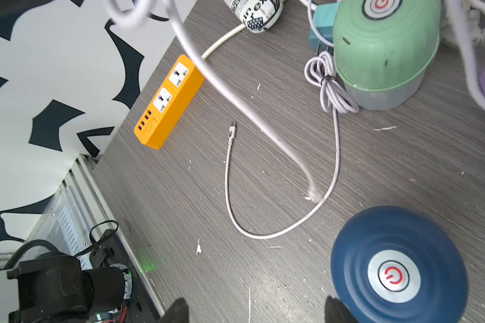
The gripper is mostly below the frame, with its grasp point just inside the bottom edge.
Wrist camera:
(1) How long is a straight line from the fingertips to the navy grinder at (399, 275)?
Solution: It measures 10.4 cm.
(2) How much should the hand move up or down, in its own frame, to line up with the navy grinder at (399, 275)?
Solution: The gripper should go 3.5 cm down.
